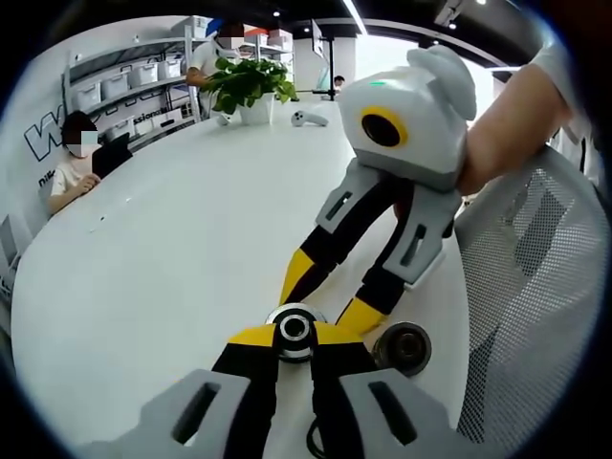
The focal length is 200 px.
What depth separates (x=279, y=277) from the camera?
0.178 meters

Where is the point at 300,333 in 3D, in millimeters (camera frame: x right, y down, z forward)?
(-1, 69, 127)

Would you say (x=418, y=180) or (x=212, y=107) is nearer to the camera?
(x=418, y=180)

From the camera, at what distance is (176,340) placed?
0.126 metres

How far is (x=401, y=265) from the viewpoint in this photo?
10.5 cm

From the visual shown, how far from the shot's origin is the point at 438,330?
0.129 meters

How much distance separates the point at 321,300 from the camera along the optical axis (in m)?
0.160

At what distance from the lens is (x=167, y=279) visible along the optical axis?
0.565ft

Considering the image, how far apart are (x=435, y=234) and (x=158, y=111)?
3.068 m

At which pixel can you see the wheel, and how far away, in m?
[292, 330], 0.129 m

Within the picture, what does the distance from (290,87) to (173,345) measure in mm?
809

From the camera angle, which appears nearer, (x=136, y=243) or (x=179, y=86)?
(x=136, y=243)

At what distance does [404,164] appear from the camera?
0.105m

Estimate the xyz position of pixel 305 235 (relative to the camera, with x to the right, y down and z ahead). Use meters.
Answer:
(0.003, 0.004, 0.219)

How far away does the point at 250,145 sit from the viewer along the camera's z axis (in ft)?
1.568

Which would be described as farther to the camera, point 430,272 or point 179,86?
point 179,86

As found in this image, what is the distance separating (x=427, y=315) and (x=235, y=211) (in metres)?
0.249

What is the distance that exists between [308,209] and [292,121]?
0.524m
